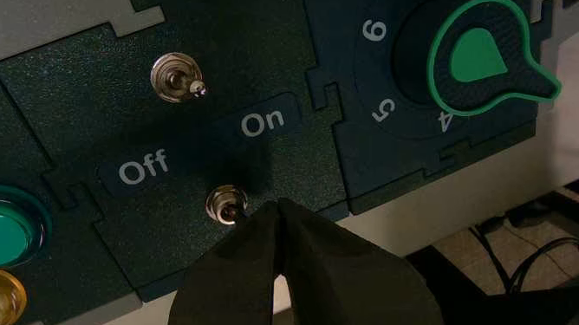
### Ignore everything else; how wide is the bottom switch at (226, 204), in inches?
0.6 in

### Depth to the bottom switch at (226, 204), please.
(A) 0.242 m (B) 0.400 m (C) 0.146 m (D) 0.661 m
C

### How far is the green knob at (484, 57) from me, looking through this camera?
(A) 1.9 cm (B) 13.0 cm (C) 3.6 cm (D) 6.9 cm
B

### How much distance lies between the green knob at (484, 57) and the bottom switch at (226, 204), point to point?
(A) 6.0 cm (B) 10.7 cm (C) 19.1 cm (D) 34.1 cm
B

